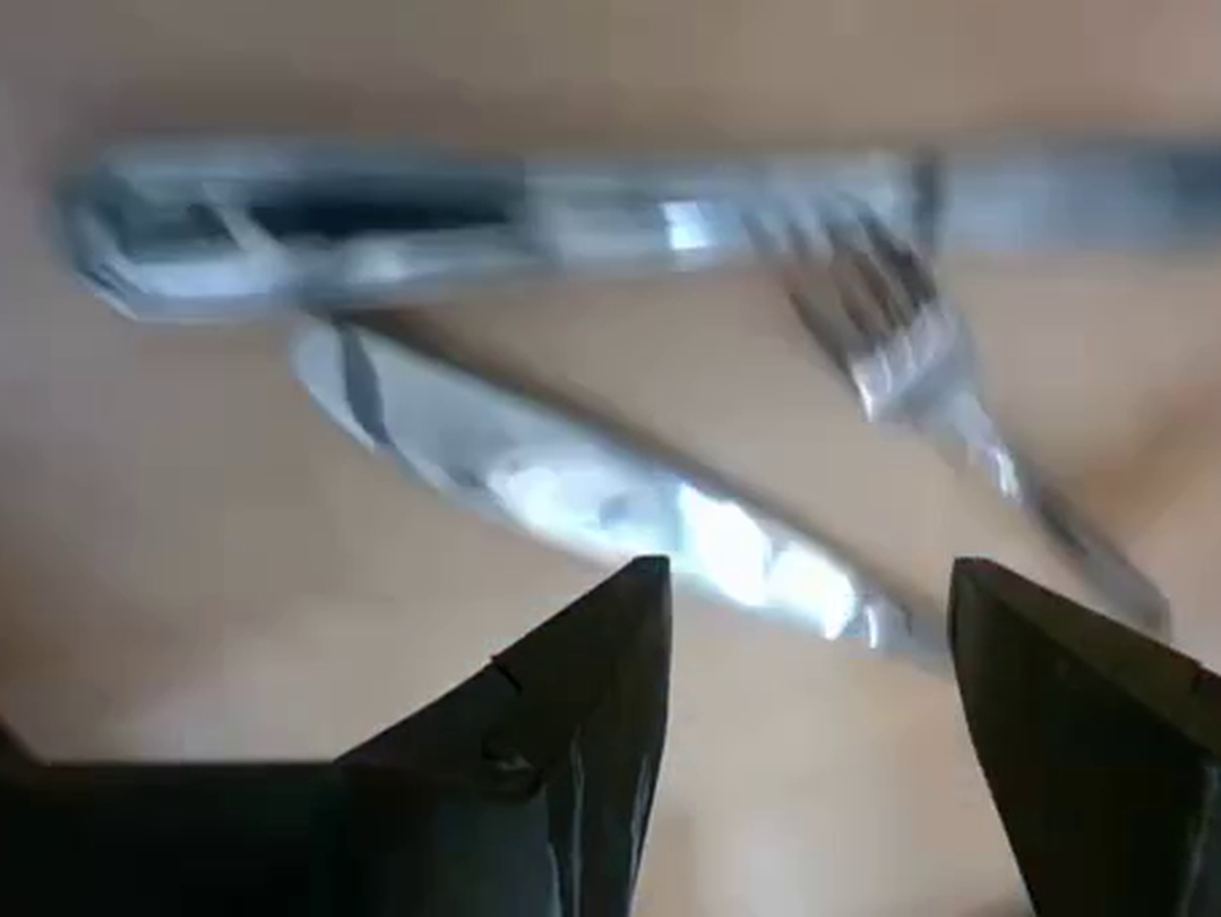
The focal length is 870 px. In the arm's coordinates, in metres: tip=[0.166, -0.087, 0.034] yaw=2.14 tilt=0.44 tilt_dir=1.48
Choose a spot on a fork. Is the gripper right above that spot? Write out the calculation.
Fork: at (886, 324)
Going straight down, the gripper lands at: (678, 421)
Error right in the picture: about 0.035 m
Error up in the picture: about 0.012 m
Picture right, in the arm's axes = (cos(yaw), sin(yaw)) = (cos(2.14), sin(2.14)) = (-0.539, 0.842)
Picture up, in the arm's axes = (-sin(yaw), cos(yaw)) = (-0.842, -0.539)
Move = error right * picture right + error up * picture up = 0.035 * (-0.539, 0.842) + 0.012 * (-0.842, -0.539) = (-0.029, 0.023) m
Goal = tip + move = (0.166, -0.087) + (-0.029, 0.023) = (0.137, -0.064) m
Length of the move = sqrt((-0.029)^2 + 0.023^2) = 0.037 m
Lined up (within 0.02 m)? 0.037 >= 0.02, so no
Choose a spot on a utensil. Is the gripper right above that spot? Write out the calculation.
Utensil: at (525, 463)
Going straight down, the gripper lands at: (678, 421)
Error right in the picture: about -0.025 m
Error up in the picture: about -0.002 m
Picture right, in the arm's axes = (cos(yaw), sin(yaw)) = (cos(2.14), sin(2.14)) = (-0.539, 0.842)
Picture up, in the arm's axes = (-sin(yaw), cos(yaw)) = (-0.842, -0.539)
Move = error right * picture right + error up * picture up = -0.025 * (-0.539, 0.842) + (-0.002) * (-0.842, -0.539) = (0.015, -0.020) m
Goal = tip + move = (0.166, -0.087) + (0.015, -0.020) = (0.181, -0.107) m
Length of the move = sqrt(0.015^2 + (-0.020)^2) = 0.025 m
Lined up (within 0.02 m)? 0.025 >= 0.02, so no
